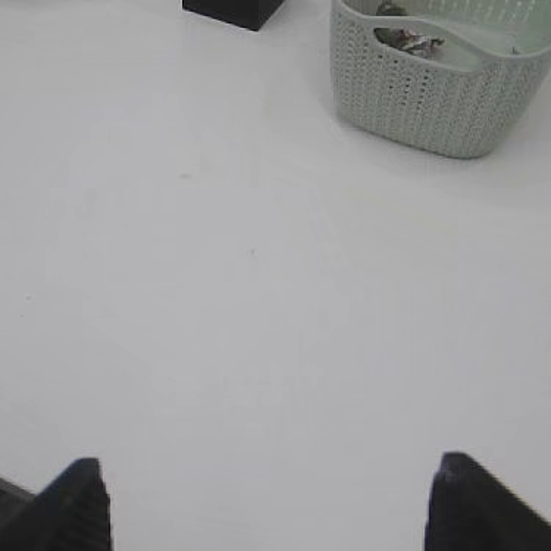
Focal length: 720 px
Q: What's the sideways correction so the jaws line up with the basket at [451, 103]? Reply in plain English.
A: Centering the tool tip on the basket at [451, 103] calls for a sideways translation of 0.129 metres to the right.
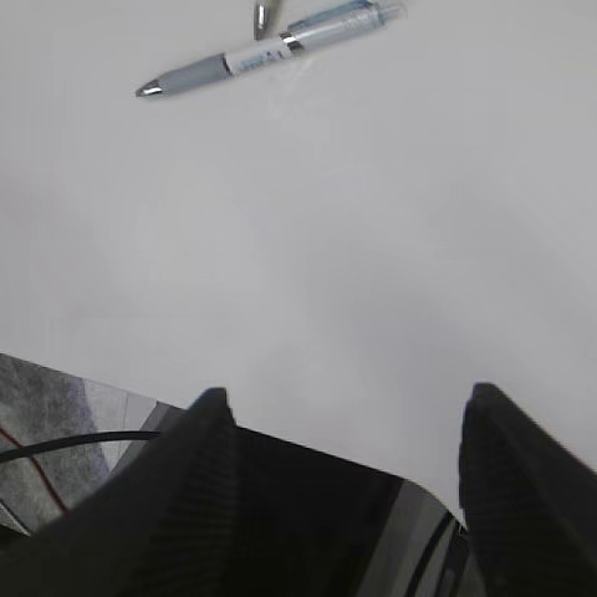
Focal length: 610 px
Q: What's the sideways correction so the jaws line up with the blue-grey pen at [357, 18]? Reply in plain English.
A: Centering the tool tip on the blue-grey pen at [357, 18] calls for a sideways translation of 0.011 metres to the right.
